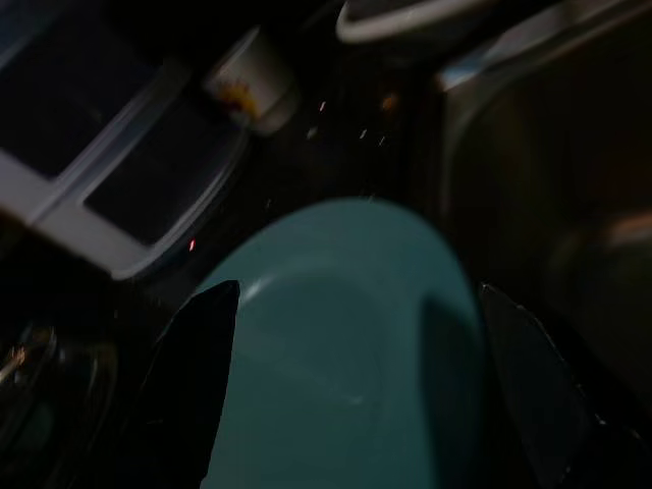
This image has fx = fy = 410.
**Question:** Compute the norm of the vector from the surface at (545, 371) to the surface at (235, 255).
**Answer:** 225 mm

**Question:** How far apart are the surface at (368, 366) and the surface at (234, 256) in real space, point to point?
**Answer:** 139 mm

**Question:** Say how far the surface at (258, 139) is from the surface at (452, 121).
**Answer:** 234 mm

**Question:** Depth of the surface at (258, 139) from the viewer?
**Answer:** 451 mm

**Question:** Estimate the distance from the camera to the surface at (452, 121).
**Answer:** 284 mm

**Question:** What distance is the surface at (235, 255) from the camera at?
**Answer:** 277 mm

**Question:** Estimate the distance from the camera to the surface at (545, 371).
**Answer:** 76 mm

